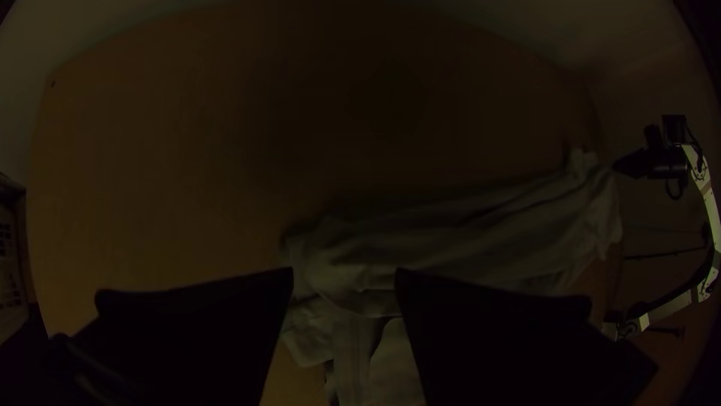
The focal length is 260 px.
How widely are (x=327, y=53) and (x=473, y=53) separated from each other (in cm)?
22.4

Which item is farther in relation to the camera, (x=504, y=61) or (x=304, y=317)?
(x=504, y=61)

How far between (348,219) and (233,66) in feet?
0.548

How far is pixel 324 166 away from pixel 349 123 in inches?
1.79

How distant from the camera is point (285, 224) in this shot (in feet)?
0.604

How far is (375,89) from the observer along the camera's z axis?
0.225 meters

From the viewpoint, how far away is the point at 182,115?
0.563 ft

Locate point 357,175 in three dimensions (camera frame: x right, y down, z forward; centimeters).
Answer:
(1.1, -2.4, 20.6)

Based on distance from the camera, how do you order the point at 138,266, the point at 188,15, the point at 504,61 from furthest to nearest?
the point at 504,61
the point at 188,15
the point at 138,266

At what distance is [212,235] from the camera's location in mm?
168

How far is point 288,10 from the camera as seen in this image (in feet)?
0.707

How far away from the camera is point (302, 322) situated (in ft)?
0.539

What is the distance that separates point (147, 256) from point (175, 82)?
148 millimetres

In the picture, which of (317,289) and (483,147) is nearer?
(317,289)

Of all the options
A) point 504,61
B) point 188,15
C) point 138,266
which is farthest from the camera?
point 504,61

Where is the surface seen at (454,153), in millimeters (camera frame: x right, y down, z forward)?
(111, -53, 241)

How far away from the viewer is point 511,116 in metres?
0.287

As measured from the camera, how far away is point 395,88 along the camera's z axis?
0.233 metres

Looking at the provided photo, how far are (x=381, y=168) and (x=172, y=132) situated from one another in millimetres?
175

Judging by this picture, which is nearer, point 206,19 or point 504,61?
point 206,19

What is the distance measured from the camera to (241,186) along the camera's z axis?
17.9 cm

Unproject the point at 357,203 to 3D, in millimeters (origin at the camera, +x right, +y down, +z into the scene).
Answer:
(11, -2, 202)
